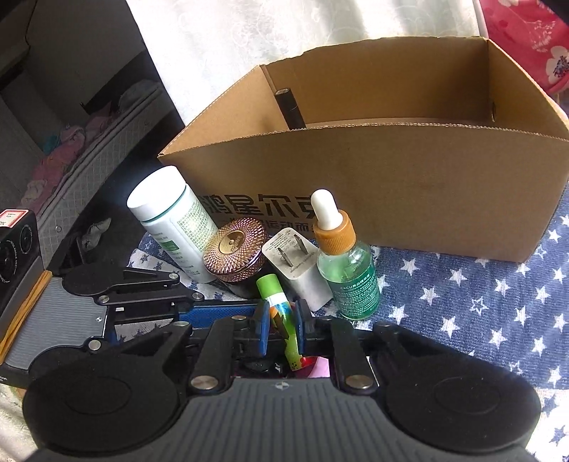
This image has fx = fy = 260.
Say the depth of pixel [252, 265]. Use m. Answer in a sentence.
Pixel [252, 265] lies at roughly 0.191 metres from the camera.

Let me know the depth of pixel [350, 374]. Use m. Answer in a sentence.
From the lens, pixel [350, 374] is about 0.062 metres away.

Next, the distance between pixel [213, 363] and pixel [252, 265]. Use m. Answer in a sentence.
A string stretched from pixel [213, 363] to pixel [252, 265] would measure 0.127 metres.

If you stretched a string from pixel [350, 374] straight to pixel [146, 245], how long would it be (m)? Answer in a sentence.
Measured in 3D, the distance from pixel [350, 374] to pixel [146, 245] is 0.338 metres.

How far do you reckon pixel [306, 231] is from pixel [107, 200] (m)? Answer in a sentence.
The distance of pixel [306, 231] from pixel [107, 200] is about 1.957 metres.

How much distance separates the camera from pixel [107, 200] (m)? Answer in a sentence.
The z-distance from the camera to pixel [107, 200] is 1.644 metres.

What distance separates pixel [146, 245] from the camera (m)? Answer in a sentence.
Pixel [146, 245] has a depth from the camera of 0.330 metres.

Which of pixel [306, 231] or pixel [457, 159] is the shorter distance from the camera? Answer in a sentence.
Between pixel [306, 231] and pixel [457, 159], the one closer to the camera is pixel [457, 159].

